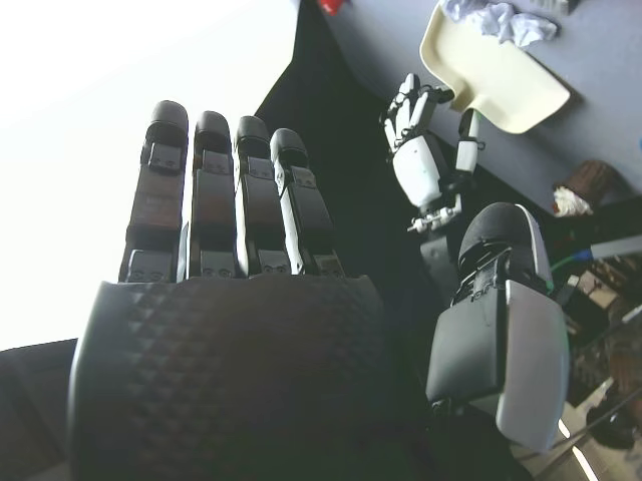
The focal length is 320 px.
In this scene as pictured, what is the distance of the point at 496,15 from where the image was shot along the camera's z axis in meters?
0.312

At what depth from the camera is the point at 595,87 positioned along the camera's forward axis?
315 millimetres

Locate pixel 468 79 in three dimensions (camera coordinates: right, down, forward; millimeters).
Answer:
(214, -251, 459)

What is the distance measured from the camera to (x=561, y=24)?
27.7 cm

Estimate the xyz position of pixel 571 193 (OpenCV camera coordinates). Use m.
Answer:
(0.344, -0.078, 0.430)

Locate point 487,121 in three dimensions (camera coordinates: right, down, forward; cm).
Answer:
(28.1, -22.1, 53.8)

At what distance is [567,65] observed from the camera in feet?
1.033

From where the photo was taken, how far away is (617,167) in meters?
0.402

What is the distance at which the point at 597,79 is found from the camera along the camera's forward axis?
11.92 inches

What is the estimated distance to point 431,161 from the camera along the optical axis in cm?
42.9

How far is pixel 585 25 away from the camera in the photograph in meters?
0.261

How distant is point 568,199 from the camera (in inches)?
17.22
